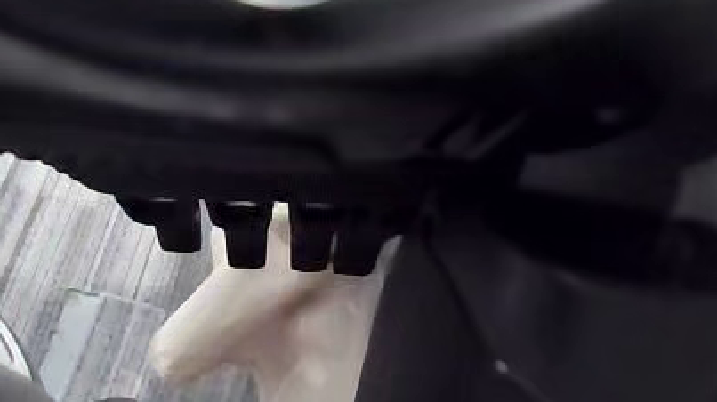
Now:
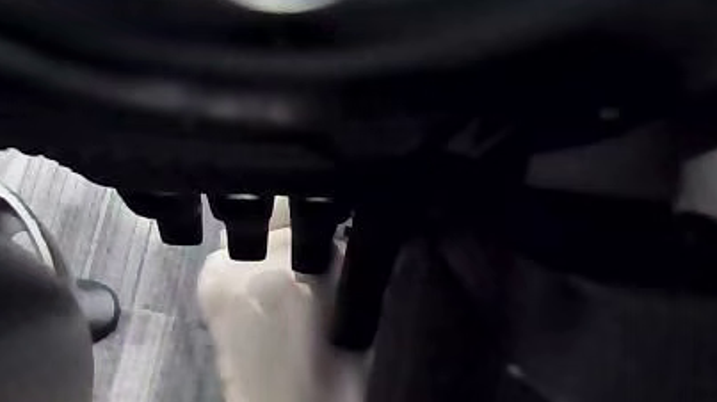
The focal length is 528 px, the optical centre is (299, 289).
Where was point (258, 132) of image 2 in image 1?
on the gripper
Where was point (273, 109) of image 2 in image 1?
on the gripper
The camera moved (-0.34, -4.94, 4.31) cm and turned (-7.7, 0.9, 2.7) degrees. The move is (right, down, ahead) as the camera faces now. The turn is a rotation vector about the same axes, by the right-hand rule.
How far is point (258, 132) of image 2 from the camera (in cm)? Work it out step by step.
In image 1: it moves with the camera, so can't triangulate
Depth by eye ~ 5.8 cm
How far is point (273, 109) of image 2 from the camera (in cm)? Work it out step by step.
In image 1: it moves with the camera, so can't triangulate
Depth by eye ~ 5.6 cm
